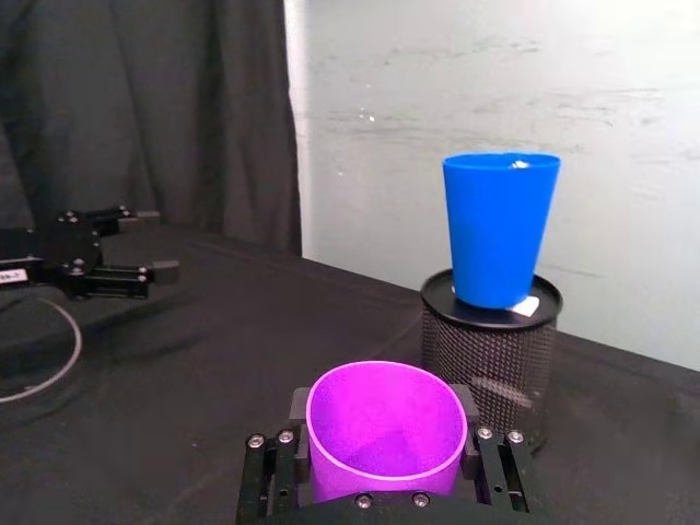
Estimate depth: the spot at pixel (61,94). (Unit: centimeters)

approx. 67.7 centimeters

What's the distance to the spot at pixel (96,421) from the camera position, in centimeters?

approx. 30.8 centimeters

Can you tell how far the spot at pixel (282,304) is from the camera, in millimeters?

approx. 493 millimeters

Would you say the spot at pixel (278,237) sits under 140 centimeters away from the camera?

yes

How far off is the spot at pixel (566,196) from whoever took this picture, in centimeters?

approx. 65.6 centimeters

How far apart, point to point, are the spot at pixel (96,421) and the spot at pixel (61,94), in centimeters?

approx. 59.8 centimeters

